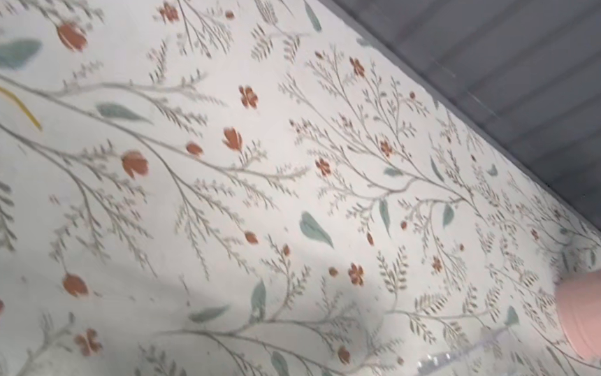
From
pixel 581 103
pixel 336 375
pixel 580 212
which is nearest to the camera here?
pixel 336 375

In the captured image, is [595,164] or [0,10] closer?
[0,10]

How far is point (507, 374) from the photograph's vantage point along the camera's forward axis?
414 mm

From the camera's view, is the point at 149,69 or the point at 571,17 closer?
the point at 149,69

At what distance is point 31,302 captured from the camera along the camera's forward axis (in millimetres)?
201

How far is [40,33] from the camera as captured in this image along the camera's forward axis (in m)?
0.261

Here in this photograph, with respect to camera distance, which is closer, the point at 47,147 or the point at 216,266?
the point at 47,147

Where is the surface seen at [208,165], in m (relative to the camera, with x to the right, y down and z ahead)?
(-0.058, -0.011, 0.298)

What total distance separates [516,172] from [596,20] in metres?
0.167

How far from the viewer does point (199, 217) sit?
277mm

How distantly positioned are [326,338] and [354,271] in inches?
2.37

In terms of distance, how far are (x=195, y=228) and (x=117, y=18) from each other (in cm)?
12.9

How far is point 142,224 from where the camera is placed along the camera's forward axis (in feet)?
0.828

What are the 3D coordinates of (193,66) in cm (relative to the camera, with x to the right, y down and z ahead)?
(-7.1, -7.2, 32.4)

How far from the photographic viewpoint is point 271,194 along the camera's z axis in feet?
1.058

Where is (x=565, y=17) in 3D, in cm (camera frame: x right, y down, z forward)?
(26.2, -15.3, 50.9)

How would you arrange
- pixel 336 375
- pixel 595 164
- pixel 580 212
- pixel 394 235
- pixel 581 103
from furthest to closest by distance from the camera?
1. pixel 580 212
2. pixel 595 164
3. pixel 581 103
4. pixel 394 235
5. pixel 336 375

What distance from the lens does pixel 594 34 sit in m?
0.520

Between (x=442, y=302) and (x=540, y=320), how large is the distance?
176mm

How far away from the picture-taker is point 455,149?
52.1 centimetres

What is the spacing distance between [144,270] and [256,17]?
223mm

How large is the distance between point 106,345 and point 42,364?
0.094 ft

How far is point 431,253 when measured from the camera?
1.373ft
